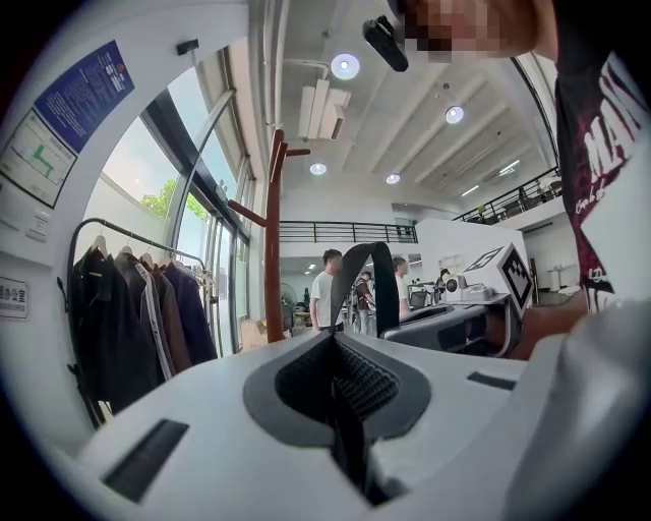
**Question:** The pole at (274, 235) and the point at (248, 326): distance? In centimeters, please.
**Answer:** 281.3 cm

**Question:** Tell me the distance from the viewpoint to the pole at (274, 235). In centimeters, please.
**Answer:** Roughly 29.8 cm from the viewpoint.

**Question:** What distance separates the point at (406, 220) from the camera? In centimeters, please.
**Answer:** Roughly 602.7 cm from the viewpoint.

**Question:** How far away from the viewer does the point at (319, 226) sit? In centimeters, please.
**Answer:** 529.1 cm, roughly.

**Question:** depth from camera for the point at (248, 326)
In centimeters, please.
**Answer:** I'd say 244.9 cm.

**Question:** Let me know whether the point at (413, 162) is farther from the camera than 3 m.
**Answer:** yes

